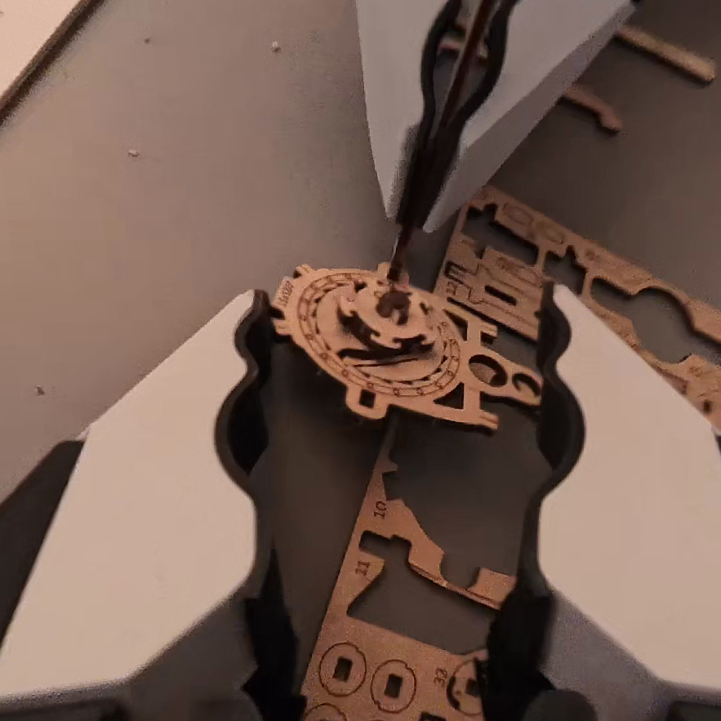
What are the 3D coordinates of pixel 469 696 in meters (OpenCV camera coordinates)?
(0.025, 0.075, 0.147)

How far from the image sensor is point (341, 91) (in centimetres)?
18.8

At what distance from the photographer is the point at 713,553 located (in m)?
0.072

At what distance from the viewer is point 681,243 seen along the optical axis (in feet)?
0.700

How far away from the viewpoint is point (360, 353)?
13.7 cm

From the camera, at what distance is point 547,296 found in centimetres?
12.4

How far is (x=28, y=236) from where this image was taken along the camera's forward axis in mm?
151

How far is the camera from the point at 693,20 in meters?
0.252

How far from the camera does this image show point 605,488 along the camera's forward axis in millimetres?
81

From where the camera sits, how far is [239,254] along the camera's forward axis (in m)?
0.164
